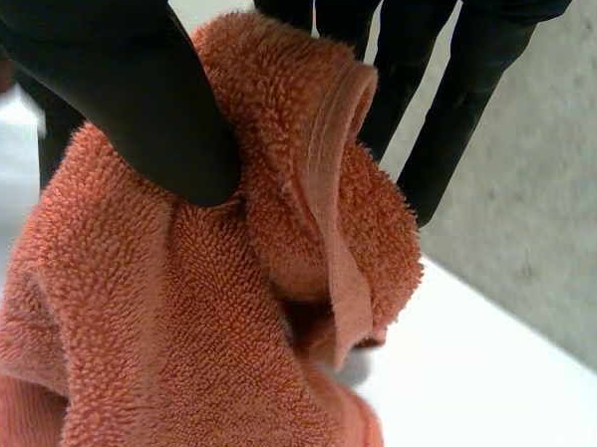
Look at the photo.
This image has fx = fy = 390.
Depth reading at the point at x=535, y=217? Answer in cm. Answer: approx. 62.4 cm
Estimate how far from the lens the point at x=469, y=387 is. Answer in cm. Answer: approx. 39.4 cm
Tell me how far into the scene the point at x=444, y=292 sits, measured from the camera. Answer in cm. Answer: approx. 60.1 cm
Let me know whether the point at x=559, y=265 is farther from the camera than 100 cm. Answer: no
How far away does the point at x=528, y=416 sit from the point where this was shot? Answer in cm. Answer: approx. 39.5 cm
Quick one: depth of the point at x=497, y=131? Answer in cm. Answer: approx. 64.6 cm
Find the real distance, not the image one, between the point at x=559, y=265 and the point at x=478, y=156. Answer in cm. Answer: approx. 21.0 cm
